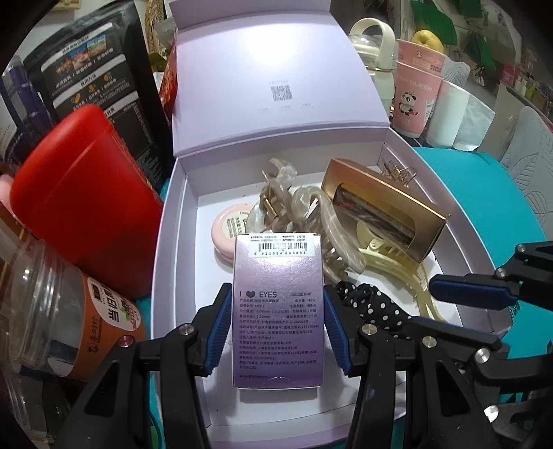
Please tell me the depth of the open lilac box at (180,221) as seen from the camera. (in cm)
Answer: 16.0 cm
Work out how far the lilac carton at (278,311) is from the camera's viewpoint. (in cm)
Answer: 10.5 cm
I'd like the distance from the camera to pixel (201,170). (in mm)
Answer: 192 mm
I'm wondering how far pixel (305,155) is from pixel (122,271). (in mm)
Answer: 195 mm
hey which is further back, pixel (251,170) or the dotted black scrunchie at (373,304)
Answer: pixel (251,170)
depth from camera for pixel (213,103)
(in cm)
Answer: 17.2 cm
